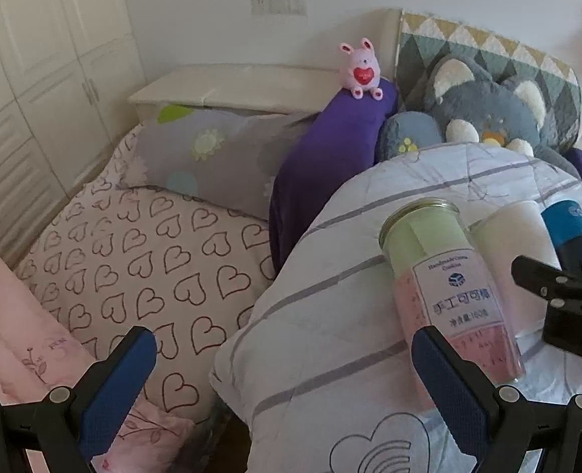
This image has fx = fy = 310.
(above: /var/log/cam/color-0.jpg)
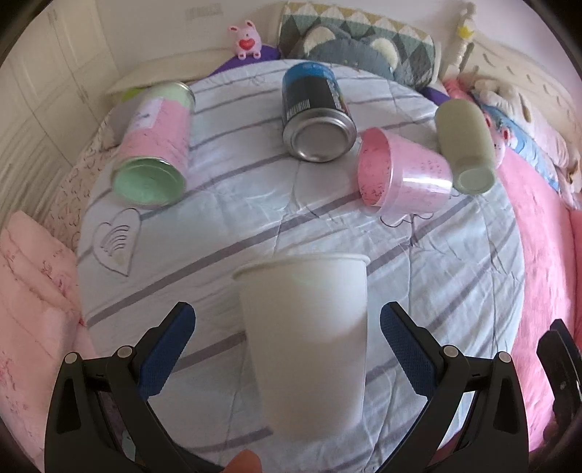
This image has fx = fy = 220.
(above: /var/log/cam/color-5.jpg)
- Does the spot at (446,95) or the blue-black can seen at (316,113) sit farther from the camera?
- the spot at (446,95)
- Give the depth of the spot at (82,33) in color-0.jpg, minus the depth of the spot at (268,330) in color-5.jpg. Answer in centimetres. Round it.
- 96 cm
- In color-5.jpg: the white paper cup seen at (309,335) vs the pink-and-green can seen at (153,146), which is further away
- the pink-and-green can
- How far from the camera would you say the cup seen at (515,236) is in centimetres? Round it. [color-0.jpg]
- around 18 cm
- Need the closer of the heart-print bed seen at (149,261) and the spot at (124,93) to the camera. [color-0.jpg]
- the heart-print bed seen at (149,261)
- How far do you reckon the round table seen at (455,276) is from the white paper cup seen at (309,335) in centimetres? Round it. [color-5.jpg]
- around 15 cm
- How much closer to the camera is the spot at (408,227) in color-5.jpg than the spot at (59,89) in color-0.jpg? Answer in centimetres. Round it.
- 91 cm
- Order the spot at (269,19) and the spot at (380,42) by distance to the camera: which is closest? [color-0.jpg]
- the spot at (380,42)
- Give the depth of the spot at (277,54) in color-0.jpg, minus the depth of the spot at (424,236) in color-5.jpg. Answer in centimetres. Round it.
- 103 cm
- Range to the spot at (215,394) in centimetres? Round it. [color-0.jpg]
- around 58 cm
